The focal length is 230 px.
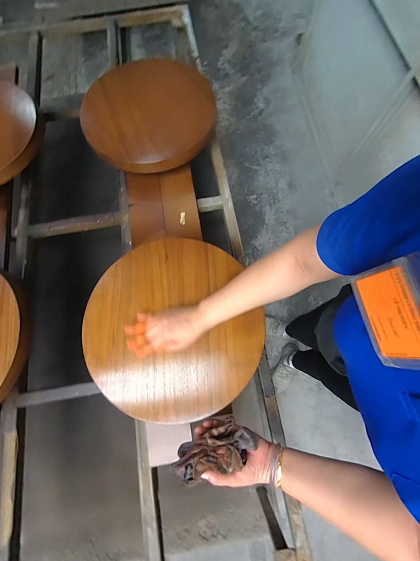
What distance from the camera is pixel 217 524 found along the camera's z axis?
790 millimetres

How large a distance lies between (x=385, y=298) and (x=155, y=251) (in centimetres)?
47.7

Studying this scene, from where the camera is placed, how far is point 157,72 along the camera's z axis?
2.511 ft

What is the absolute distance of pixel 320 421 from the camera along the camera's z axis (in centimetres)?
122.3

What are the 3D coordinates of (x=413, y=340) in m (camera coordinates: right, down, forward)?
(0.187, 0.055, 0.216)

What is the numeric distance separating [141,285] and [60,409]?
598 mm

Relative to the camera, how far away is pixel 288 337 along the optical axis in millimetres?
1275

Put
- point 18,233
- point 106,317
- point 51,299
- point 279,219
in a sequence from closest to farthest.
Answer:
point 106,317
point 18,233
point 51,299
point 279,219

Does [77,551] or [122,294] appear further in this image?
[77,551]

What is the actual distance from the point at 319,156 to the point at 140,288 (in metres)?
1.68

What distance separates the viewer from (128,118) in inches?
27.61

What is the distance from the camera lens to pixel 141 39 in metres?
2.03

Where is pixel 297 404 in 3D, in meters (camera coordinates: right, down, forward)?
(0.462, 0.657, 1.243)

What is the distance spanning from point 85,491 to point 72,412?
0.26 metres

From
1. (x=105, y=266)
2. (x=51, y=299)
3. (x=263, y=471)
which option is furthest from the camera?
(x=105, y=266)

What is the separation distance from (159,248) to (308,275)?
0.36 meters

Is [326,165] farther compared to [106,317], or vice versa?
[326,165]

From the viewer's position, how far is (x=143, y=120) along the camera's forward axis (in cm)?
69.8

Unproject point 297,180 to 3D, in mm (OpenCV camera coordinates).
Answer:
(607, -696, 1634)

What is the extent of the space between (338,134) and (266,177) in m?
0.50

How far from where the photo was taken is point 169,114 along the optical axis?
0.71 m

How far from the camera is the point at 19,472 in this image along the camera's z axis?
0.57m
